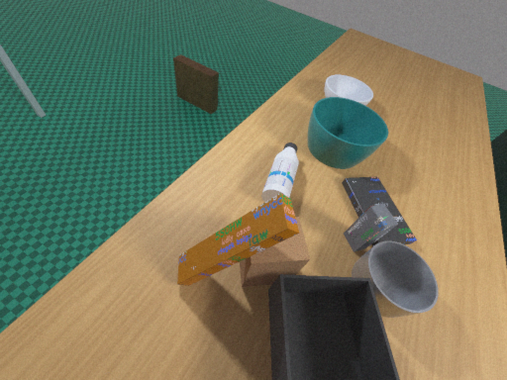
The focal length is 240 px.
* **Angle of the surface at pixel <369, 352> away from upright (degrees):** 0°
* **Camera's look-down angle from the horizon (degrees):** 52°
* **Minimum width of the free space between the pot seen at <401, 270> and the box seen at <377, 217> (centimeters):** 1.0 centimetres
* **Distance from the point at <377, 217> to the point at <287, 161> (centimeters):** 18.8 centimetres
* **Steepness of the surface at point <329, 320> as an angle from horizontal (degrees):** 0°
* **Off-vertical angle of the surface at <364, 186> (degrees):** 90°
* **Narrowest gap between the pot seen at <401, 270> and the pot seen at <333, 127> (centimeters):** 19.0 centimetres
